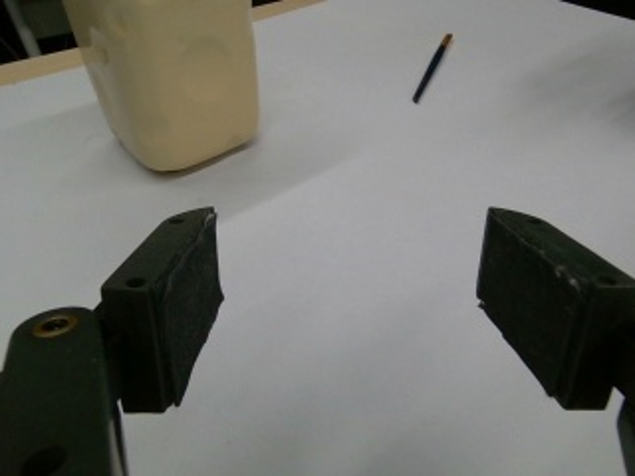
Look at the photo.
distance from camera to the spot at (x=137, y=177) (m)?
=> approx. 0.268 m
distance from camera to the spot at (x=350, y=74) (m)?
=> approx. 0.379 m
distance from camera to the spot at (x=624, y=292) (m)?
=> approx. 0.069 m
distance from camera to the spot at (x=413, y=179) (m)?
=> approx. 0.272 m
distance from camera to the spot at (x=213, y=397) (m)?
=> approx. 0.169 m
